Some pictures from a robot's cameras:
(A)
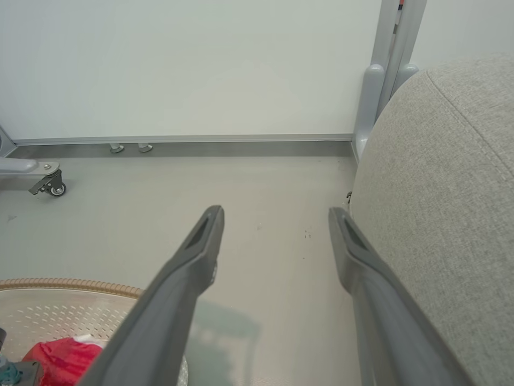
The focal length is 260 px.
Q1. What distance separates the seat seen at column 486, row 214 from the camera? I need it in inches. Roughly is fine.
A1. 5 inches

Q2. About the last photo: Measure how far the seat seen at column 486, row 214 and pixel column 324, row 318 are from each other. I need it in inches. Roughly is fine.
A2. 12 inches

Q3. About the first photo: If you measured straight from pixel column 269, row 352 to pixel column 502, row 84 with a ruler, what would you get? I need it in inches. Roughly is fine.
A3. 15 inches

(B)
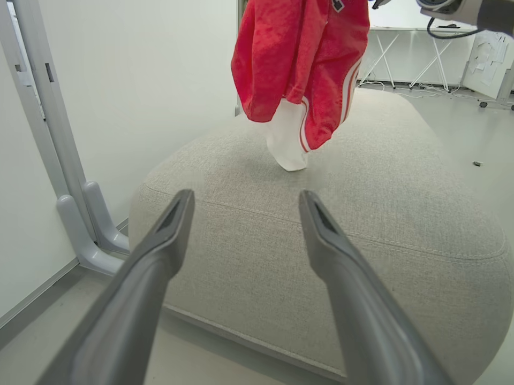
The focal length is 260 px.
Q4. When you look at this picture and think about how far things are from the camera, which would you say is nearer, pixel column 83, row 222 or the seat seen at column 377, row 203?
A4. The seat seen at column 377, row 203

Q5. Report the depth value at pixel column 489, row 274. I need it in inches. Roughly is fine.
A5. 11 inches

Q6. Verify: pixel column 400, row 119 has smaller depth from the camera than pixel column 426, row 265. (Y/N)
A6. N

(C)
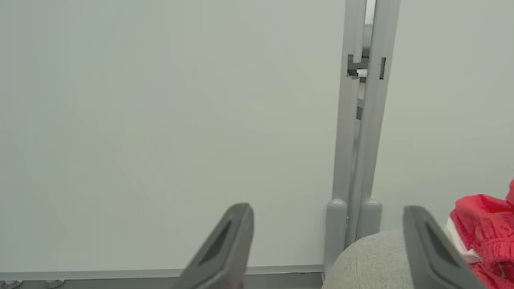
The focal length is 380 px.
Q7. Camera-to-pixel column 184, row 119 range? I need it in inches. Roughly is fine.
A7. 25 inches

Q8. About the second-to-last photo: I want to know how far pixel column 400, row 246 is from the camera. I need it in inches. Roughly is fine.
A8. 12 inches

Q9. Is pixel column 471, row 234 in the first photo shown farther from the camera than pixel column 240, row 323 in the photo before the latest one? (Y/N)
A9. N

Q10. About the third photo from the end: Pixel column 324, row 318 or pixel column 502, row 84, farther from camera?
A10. Pixel column 324, row 318

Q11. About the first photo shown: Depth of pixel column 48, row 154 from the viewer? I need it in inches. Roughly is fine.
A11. 30 inches

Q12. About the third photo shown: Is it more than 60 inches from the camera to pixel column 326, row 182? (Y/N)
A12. N

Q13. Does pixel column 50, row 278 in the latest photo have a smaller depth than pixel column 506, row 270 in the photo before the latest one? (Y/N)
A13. N

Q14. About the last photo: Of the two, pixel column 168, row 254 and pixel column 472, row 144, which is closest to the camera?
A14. Pixel column 472, row 144

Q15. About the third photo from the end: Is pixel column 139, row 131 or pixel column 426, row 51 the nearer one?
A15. Pixel column 426, row 51

